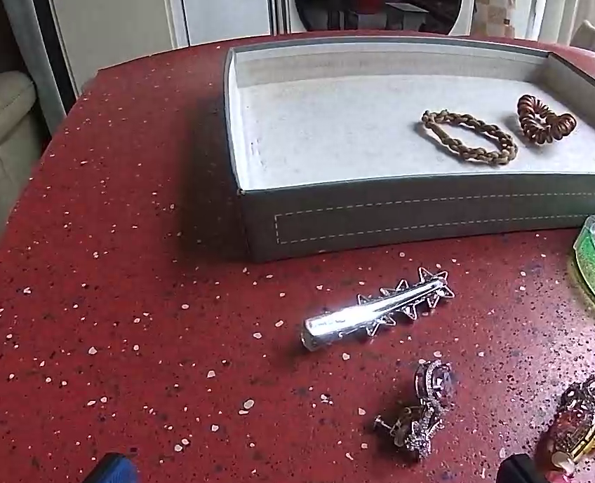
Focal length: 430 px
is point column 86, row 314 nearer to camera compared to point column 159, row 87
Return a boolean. true
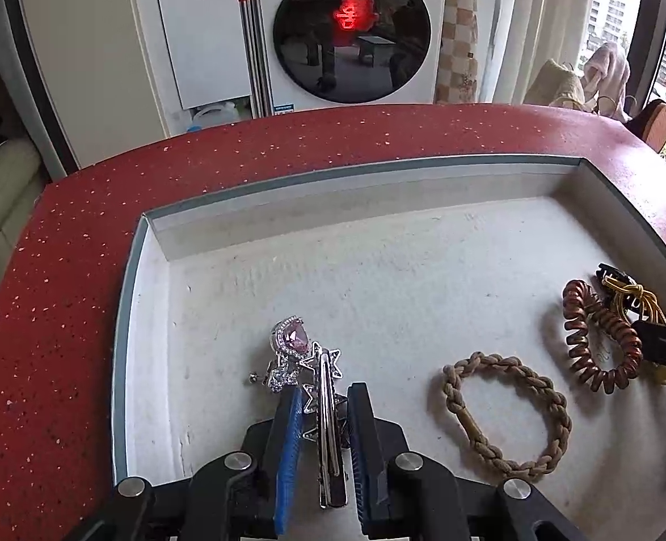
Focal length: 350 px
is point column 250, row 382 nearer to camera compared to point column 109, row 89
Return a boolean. true
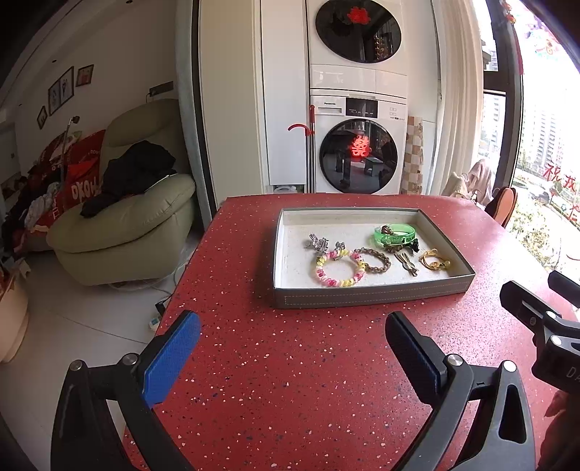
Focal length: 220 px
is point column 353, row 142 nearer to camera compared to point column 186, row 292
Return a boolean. false
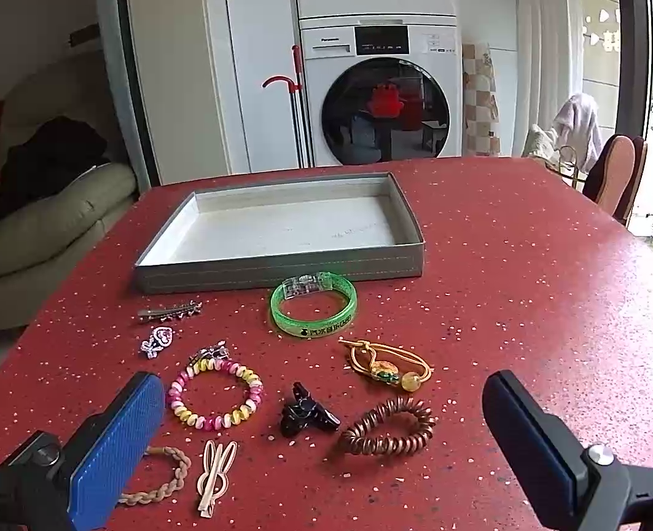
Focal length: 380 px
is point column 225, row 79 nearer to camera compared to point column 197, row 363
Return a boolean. false
